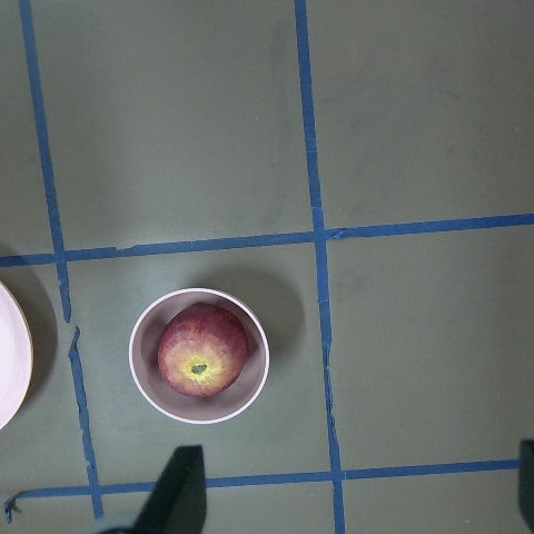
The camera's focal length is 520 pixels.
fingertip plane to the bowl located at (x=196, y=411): 0.290 meters
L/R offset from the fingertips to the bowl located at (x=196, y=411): 0.125 meters left
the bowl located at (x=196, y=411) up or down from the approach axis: down
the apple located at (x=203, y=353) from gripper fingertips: 0.289 meters
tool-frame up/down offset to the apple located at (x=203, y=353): 0.040 meters down
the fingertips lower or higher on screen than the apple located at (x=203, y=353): lower
